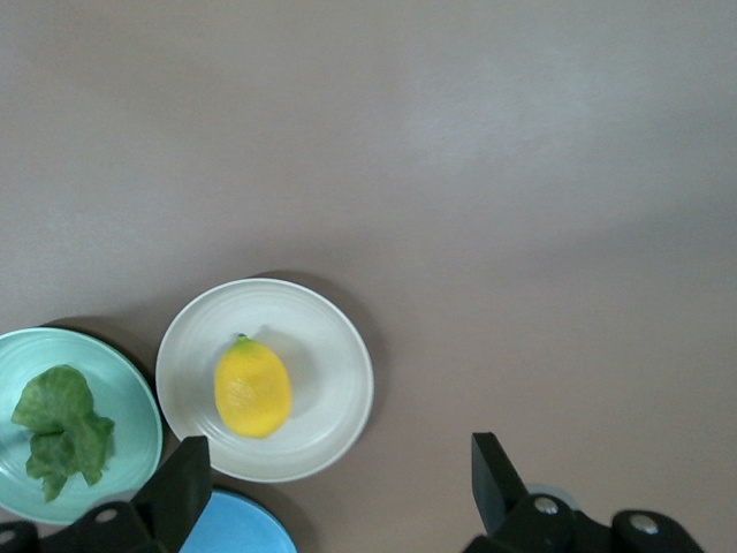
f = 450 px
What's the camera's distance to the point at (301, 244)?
16.2 inches
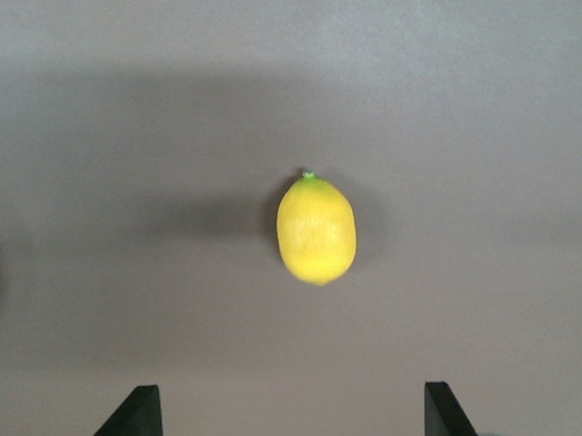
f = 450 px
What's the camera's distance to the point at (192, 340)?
16.3 inches
